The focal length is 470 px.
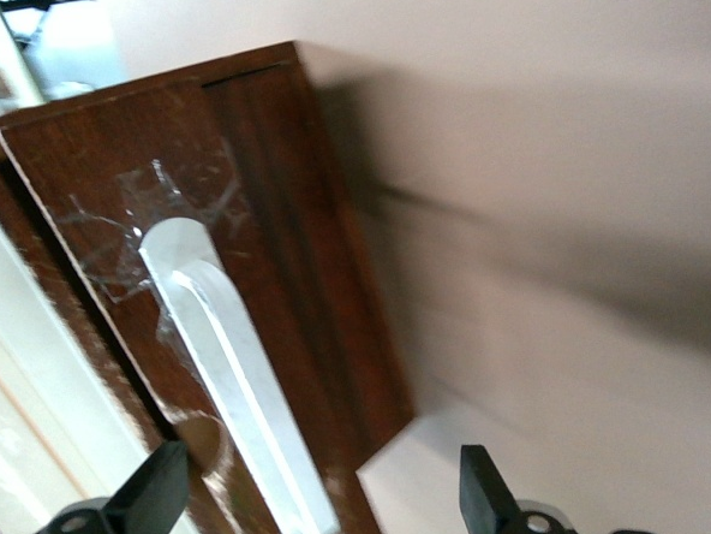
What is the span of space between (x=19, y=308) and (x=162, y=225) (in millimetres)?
89

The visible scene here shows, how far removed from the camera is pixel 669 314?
21.6 centimetres

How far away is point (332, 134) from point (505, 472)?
31.2 cm

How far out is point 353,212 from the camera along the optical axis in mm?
371

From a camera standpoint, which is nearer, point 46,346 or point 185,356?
point 46,346

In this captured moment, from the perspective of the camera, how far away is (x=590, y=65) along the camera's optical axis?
0.628ft

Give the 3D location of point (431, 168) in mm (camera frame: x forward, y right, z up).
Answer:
(289, 47, 60)

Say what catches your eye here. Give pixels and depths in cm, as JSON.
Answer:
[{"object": "long white bar handle", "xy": [237, 381], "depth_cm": 25.4}]

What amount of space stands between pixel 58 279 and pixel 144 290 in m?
0.045

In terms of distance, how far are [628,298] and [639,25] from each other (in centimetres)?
12.1

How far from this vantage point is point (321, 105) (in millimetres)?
340

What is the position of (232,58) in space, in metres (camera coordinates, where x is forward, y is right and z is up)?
(0.296, -0.078, 0.132)

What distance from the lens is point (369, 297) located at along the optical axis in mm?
395

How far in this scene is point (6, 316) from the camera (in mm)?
254

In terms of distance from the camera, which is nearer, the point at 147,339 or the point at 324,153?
the point at 147,339

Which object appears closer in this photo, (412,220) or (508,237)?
(508,237)

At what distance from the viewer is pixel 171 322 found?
29.2 cm

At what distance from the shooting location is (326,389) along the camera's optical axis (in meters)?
0.381
